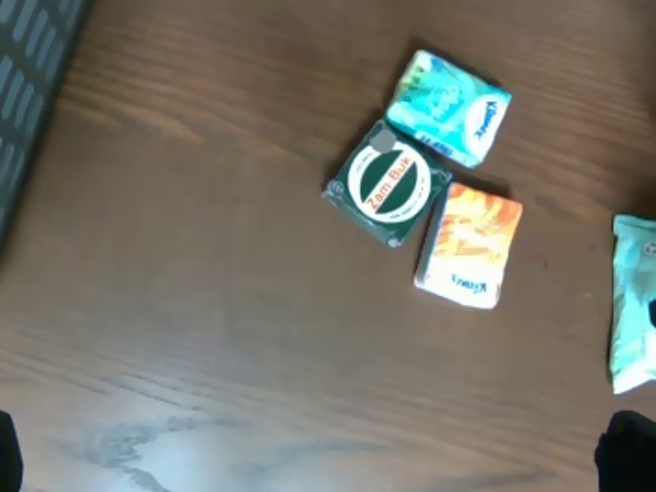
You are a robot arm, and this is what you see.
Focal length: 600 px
Operator: How far back from the lens is pixel (26, 422)?
Robot: 389 mm
Operator: How far back from the lens is pixel (568, 278)?
Robot: 441 mm
Operator: How far back from the lens is pixel (8, 21)?
Robot: 279 mm
